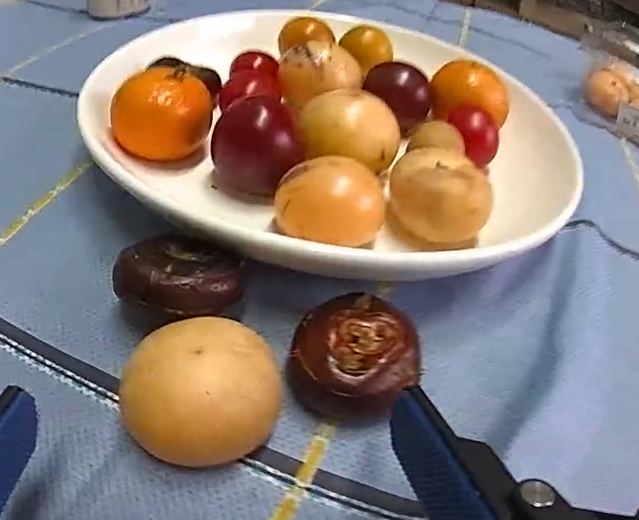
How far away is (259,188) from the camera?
0.650 ft

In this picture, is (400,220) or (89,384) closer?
(89,384)

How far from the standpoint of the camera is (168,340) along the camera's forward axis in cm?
12.9

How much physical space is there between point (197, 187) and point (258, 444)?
121 mm

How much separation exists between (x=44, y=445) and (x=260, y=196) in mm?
133

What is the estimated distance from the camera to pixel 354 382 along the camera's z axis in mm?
140

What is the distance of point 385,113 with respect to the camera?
211 millimetres

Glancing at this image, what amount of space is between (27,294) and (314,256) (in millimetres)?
114

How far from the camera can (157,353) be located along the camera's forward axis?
12.7 cm

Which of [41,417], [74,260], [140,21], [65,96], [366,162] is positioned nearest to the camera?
[41,417]

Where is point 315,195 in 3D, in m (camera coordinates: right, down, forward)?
(-0.001, -0.023, 0.173)

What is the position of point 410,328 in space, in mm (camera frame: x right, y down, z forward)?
(30, 22, 155)

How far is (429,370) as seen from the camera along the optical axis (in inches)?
6.65

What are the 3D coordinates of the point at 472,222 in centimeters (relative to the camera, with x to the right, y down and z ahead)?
(6.0, -1.4, 18.2)

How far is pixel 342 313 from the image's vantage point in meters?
0.155

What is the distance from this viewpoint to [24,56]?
336mm

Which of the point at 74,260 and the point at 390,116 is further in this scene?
the point at 390,116

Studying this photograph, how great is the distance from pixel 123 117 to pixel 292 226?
0.093 meters

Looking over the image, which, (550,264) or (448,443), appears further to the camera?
(550,264)

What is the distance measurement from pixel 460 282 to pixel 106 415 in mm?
146

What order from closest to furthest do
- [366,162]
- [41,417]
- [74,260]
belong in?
[41,417] → [74,260] → [366,162]

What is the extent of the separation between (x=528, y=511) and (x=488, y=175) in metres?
0.206

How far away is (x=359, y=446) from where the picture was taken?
146 mm
